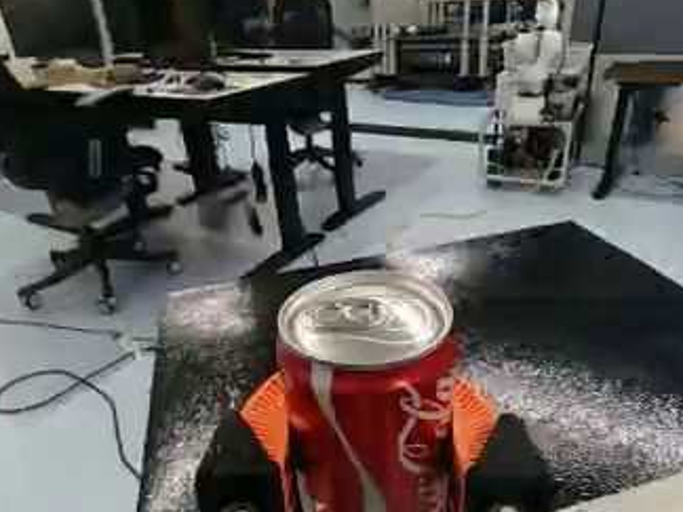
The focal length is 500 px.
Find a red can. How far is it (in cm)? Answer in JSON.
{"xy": [332, 319], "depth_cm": 16.2}
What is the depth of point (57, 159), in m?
1.66
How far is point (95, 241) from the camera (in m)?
2.21
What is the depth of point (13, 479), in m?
1.28
